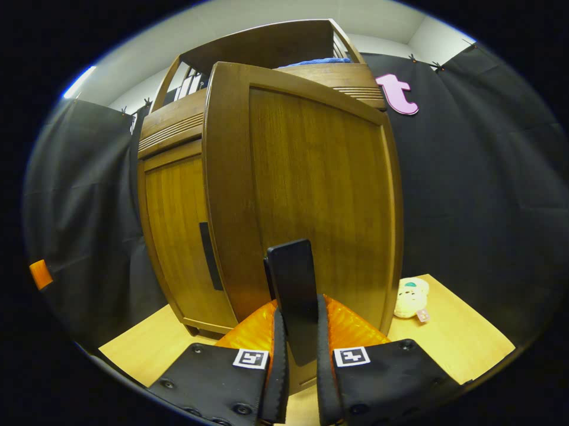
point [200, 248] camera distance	34.9 cm.
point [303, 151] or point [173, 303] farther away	Point [173, 303].
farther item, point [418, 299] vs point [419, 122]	Point [419, 122].
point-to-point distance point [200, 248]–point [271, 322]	29.7 cm.
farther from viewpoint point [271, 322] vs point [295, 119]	Point [295, 119].
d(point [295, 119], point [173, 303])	53.3 cm.
